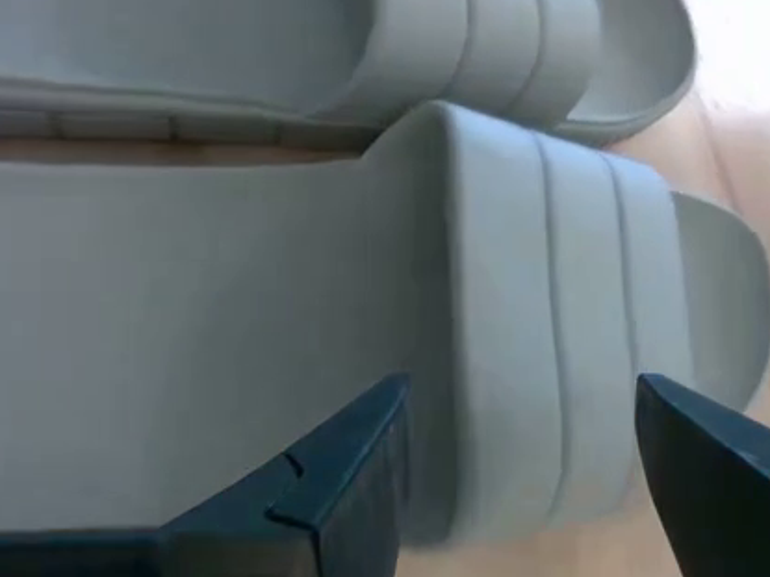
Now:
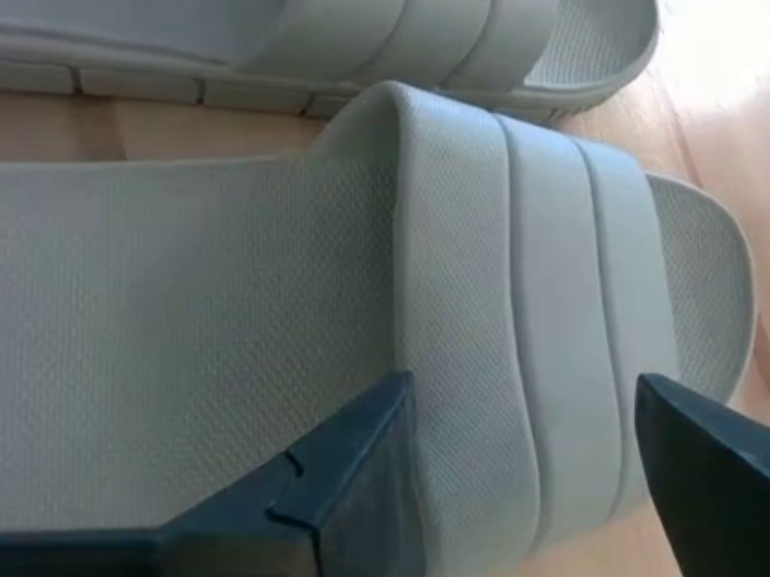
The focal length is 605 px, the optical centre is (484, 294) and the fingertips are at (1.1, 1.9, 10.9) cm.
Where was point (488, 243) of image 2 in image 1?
[526, 253]
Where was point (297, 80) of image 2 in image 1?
[369, 124]
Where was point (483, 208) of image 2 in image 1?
[520, 219]
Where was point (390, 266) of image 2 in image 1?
[438, 273]
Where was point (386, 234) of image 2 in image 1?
[434, 245]
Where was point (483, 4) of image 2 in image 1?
[533, 52]
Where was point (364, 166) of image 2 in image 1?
[414, 178]
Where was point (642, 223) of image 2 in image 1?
[662, 235]
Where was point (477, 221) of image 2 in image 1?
[515, 231]
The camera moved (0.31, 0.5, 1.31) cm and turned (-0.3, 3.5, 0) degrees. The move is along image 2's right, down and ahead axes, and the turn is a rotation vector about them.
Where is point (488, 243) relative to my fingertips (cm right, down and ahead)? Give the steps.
Same point in image 1: (526, 253)
Lens distortion: small
Without the rotation = (526, 253) rotated by (0.3, -3.5, 0) degrees = (489, 250)
Disparity in y = 250 - 243 = 7 px, too small to triangulate
Depth by eye ≈ 11.7 cm
Right of the camera = (x - centre x) · depth / focal length = (488 - 484) · 11.7 / 605 = 0.1 cm
Down from the camera = (y - centre y) · depth / focal length = (243 - 294) · 11.7 / 605 = -1.0 cm
From the fingertips = (right, down, depth) - fingertips = (0.1, -1.0, 11.7) - (1.1, 1.9, 10.9) = (-1.0, -2.9, 0.8) cm
Between the fingers? no
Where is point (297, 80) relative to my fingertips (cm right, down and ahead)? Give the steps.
Same point in image 1: (369, 124)
Lens distortion: small
Without the rotation = (369, 124) rotated by (0.3, -3.5, 0) degrees = (330, 118)
Disparity in y = 118 - 80 = 38 px
Pixels from centre = 118 - 294 = -176 px
Depth = (focal length · move down - pixels from centre · move ahead) / disparity = (605 · 0.5 - (-176) · 1.31) / 38 = (302.5 - (-230.56)) / 38 = 533.06 / 38 = 14.0 cm
Right of the camera = (x - centre x) · depth / focal length = (297 - 484) · 14.0 / 605 = -4.3 cm
Down from the camera = (y - centre y) · depth / focal length = (80 - 294) · 14.0 / 605 = -5.0 cm
From the fingertips = (right, down, depth) - fingertips = (-4.3, -5.0, 14.0) - (1.1, 1.9, 10.9) = (-5.4, -6.9, 3.1) cm
Between the fingers? no
